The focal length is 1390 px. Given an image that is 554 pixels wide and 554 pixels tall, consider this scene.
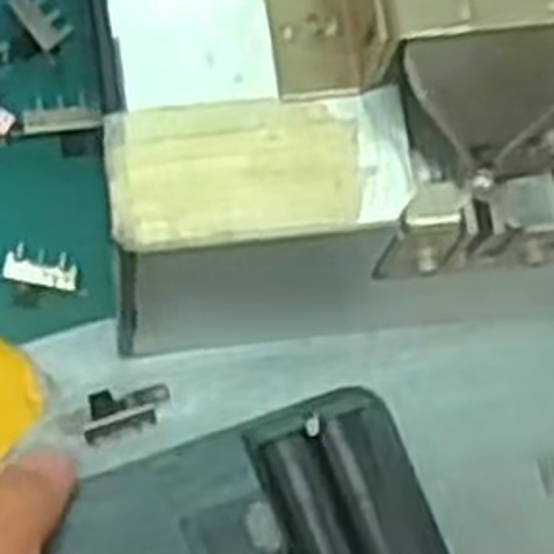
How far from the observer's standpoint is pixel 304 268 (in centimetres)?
30.4

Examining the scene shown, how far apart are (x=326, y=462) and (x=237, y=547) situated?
27 millimetres

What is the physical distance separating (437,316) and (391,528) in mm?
48

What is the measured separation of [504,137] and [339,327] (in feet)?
0.247

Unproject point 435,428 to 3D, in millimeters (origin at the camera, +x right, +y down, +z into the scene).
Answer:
(34, 32, 302)

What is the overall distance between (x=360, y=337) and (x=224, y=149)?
8.3 cm

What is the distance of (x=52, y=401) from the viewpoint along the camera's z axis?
29.2cm

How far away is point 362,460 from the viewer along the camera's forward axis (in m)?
0.291

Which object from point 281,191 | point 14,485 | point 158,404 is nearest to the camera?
point 281,191

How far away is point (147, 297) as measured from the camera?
0.978 feet

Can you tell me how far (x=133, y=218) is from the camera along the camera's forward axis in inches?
8.95

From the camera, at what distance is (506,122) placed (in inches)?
9.51

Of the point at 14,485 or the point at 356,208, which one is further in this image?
the point at 14,485

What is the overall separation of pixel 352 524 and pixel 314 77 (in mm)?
97

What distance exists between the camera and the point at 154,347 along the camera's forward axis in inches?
11.75

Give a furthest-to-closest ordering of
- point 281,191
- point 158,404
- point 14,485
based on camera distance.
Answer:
1. point 158,404
2. point 14,485
3. point 281,191

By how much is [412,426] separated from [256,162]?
9.2cm

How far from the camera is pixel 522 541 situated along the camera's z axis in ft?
0.984

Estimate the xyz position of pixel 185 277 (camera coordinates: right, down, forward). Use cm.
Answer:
(-2.0, 0.0, 30.0)

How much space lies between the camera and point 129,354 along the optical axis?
297mm

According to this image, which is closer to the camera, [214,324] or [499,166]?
[499,166]

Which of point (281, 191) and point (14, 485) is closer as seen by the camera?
point (281, 191)

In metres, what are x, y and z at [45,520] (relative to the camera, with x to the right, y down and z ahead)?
(-0.045, 0.048, 0.268)
